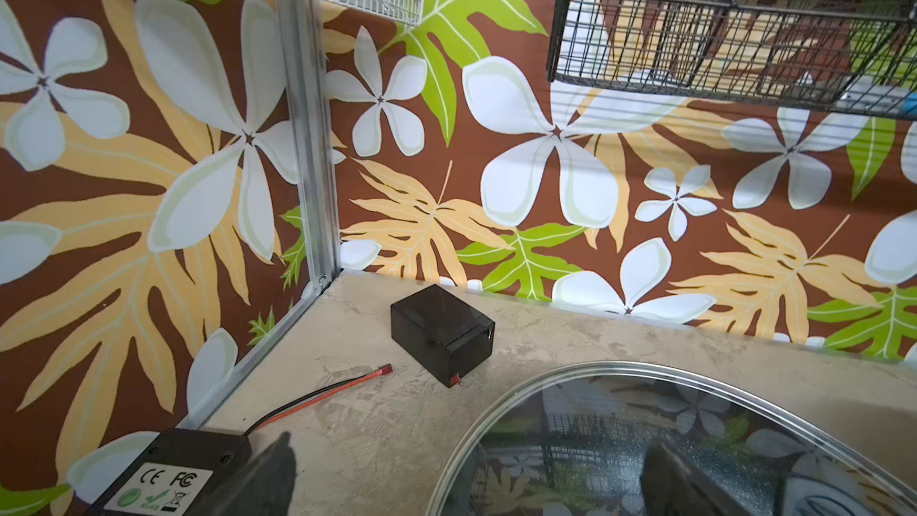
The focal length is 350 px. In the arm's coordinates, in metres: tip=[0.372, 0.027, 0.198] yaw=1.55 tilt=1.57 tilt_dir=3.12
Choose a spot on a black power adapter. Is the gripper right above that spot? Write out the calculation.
Black power adapter: at (134, 502)
Spot straight below the gripper: below the picture
Gap right in the picture ≈ -0.203 m
Gap up in the picture ≈ 0.075 m
Picture right, in the arm's axes = (cos(yaw), sin(yaw)) = (cos(1.55), sin(1.55)) = (0.021, 1.000)
Picture up, in the arm's axes = (-sin(yaw), cos(yaw)) = (-1.000, 0.021)
Move = gap right × picture right + gap up × picture up = -0.203 × (0.021, 1.000) + 0.075 × (-1.000, 0.021) = (-0.079, -0.201) m
Target = tip + move = (0.372, 0.027) + (-0.079, -0.201) = (0.293, -0.174) m
Length of the move = √((-0.079)² + (-0.201)²) = 0.216 m
Lined up (within 0.02 m)? 0.216 ≥ 0.02, so no
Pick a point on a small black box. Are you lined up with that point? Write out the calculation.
Small black box: at (441, 334)
Spot straight below the gripper: below the picture
Gap right in the picture ≈ -0.018 m
Gap up in the picture ≈ 0.231 m
Picture right, in the arm's axes = (cos(yaw), sin(yaw)) = (cos(1.55), sin(1.55)) = (0.021, 1.000)
Picture up, in the arm's axes = (-sin(yaw), cos(yaw)) = (-1.000, 0.021)
Move = gap right × picture right + gap up × picture up = -0.018 × (0.021, 1.000) + 0.231 × (-1.000, 0.021) = (-0.231, -0.013) m
Target = tip + move = (0.372, 0.027) + (-0.231, -0.013) = (0.141, 0.014) m
Length of the move = √((-0.231)² + (-0.013)²) = 0.231 m
Lined up (within 0.02 m)? 0.231 ≥ 0.02, so no
